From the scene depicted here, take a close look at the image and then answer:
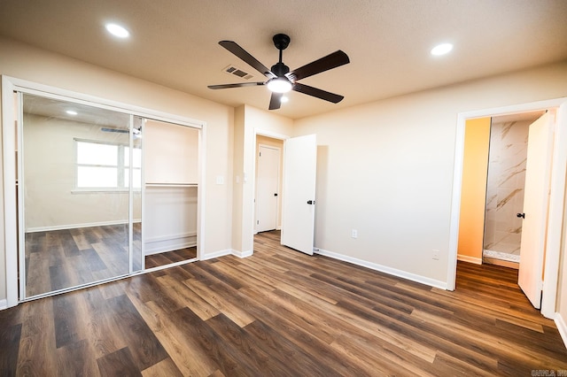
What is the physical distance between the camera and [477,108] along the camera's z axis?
2645mm

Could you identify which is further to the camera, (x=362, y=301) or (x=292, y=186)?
(x=292, y=186)

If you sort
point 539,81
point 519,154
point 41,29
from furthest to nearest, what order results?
point 519,154 → point 539,81 → point 41,29

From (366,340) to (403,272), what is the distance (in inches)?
64.2

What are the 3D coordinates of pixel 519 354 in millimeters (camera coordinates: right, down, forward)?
(1853, 1304, 1776)

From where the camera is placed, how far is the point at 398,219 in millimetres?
3246

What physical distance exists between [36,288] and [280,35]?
3549mm

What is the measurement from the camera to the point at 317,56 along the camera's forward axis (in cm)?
226

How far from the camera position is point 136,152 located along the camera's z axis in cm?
300

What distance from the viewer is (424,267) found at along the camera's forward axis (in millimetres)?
3018

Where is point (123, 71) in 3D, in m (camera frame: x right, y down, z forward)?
(-1.93, -1.42, 2.73)

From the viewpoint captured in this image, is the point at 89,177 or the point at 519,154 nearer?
the point at 89,177

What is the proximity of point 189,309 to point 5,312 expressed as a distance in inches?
64.9

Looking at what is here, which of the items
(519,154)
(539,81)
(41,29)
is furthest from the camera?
(519,154)

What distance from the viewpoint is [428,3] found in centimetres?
156

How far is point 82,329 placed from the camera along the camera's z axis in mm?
1937

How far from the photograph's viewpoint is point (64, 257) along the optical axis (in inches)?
108

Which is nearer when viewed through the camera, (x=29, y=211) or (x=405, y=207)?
(x=29, y=211)

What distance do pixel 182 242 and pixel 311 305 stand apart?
2.89m

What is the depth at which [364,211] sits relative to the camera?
3594 millimetres

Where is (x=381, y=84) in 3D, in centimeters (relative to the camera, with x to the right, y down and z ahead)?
(124, -132, 287)

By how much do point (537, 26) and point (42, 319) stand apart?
4797 mm

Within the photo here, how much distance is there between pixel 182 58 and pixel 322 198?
116 inches
